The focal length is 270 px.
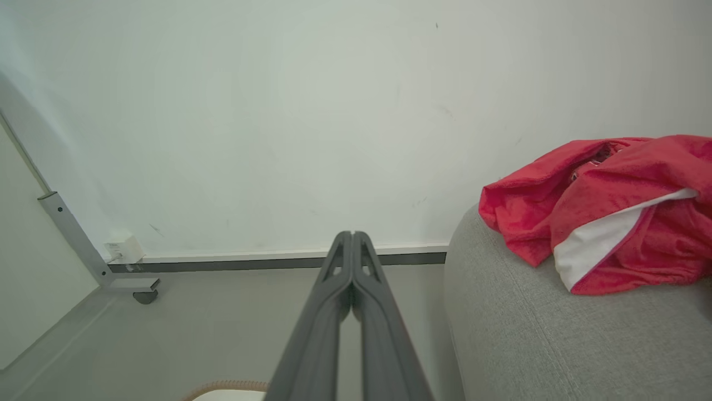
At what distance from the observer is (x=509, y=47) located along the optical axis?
0.52 meters

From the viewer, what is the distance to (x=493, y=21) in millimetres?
503

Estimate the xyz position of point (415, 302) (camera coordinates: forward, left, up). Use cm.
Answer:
(70.0, -15.9, -20.9)

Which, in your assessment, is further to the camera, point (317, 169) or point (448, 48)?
point (317, 169)

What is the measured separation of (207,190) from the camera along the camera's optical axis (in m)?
0.78

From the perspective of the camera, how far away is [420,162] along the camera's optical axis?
0.66m

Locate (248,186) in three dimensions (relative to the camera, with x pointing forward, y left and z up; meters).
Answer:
(0.754, 0.290, 0.097)

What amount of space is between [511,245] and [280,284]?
68.7 centimetres

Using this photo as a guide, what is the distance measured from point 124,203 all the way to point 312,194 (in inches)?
24.21

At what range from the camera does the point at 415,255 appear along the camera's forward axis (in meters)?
0.80

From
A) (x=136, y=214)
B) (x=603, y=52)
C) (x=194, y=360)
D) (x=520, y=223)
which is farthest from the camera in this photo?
(x=136, y=214)

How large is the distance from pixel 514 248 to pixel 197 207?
0.83 meters

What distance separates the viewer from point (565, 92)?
545mm

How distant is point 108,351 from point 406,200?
35.03 inches

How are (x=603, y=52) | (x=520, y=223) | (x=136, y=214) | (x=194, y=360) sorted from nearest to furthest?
(x=520, y=223) < (x=603, y=52) < (x=194, y=360) < (x=136, y=214)

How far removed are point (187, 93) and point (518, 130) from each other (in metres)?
0.77

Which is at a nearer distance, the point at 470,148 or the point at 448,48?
the point at 448,48

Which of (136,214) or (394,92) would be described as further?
(136,214)

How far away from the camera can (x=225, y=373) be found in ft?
1.99

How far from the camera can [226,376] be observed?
23.44 inches

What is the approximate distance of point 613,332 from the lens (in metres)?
0.21

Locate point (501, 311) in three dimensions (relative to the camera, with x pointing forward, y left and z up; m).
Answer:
(0.293, -0.161, -0.098)

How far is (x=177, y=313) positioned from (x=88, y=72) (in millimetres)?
673
